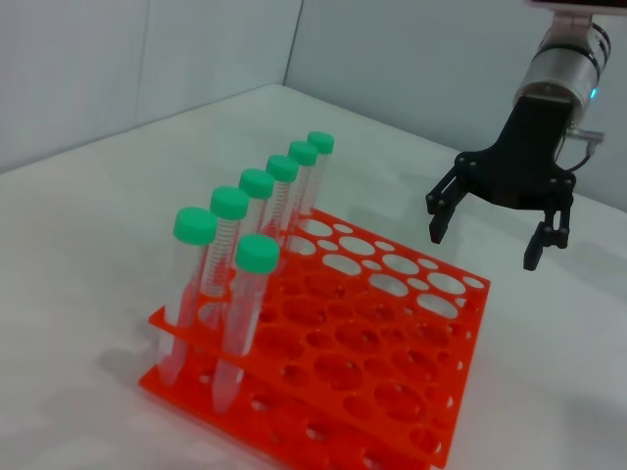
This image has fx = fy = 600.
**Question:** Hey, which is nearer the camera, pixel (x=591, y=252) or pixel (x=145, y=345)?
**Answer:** Of the two, pixel (x=591, y=252) and pixel (x=145, y=345), the one nearest the camera is pixel (x=145, y=345).

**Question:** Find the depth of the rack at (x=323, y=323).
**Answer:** The rack at (x=323, y=323) lies at roughly 36.6 cm from the camera.

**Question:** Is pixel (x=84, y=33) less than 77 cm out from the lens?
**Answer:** yes

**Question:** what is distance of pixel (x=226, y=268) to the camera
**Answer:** Seen from the camera, pixel (x=226, y=268) lies at a depth of 35.1 cm.

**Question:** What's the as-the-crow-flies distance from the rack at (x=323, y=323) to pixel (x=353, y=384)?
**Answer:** The segment joining the rack at (x=323, y=323) and pixel (x=353, y=384) has a length of 4.5 cm.

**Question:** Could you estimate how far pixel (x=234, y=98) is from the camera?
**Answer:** The z-distance from the camera to pixel (x=234, y=98) is 84.2 cm.

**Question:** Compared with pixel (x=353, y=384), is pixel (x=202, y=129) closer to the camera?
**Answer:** no

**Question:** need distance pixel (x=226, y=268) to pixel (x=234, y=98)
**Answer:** Measured point to point, pixel (x=226, y=268) and pixel (x=234, y=98) are 53.9 cm apart.

